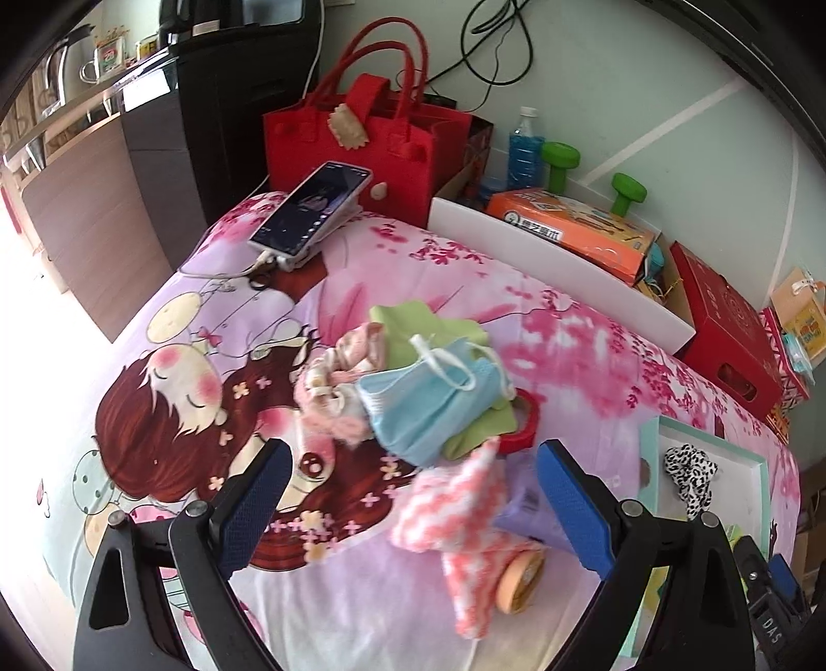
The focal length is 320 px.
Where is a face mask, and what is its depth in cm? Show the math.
Position in the image: (423, 404)
Endpoints: (376, 437), (488, 348)
Apparent size = sqrt((488 - 376)^2 + (437 - 348)^2) = 143 px
Actual size ≈ 9.5 cm
Distance from the camera = focal length * actual size / apparent size = 320 * 9.5 / 143 = 21.3 cm
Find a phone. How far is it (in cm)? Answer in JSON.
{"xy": [322, 201], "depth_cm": 32.5}
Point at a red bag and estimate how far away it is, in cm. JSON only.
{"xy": [406, 152], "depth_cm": 32.4}
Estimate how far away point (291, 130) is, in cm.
36.1
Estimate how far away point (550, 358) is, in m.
0.289
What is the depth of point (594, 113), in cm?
38.1
